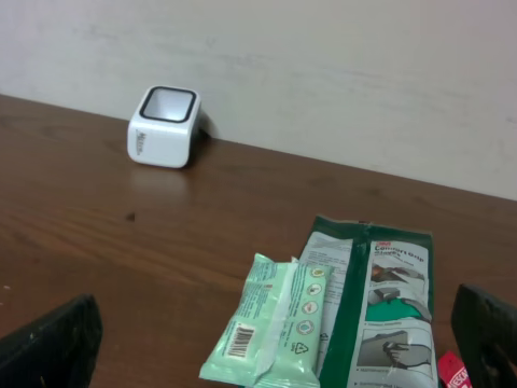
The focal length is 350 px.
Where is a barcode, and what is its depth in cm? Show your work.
Pixel: (242, 332)
Edge pixels: (236, 355), (246, 327)
Size in the image = sqrt((246 - 236)^2 + (355 - 327)^2) = 30 px
Physical size ≈ 2.1 cm
Distance from the camera = focal length * physical size / size in the image = 350 * 2.1 / 30 = 24.5 cm
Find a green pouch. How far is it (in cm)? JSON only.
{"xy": [376, 351], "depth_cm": 25.0}
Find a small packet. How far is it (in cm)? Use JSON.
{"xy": [264, 355], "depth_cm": 24.6}
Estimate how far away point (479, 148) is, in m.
0.566
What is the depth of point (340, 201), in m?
0.510
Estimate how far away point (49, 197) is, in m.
0.412
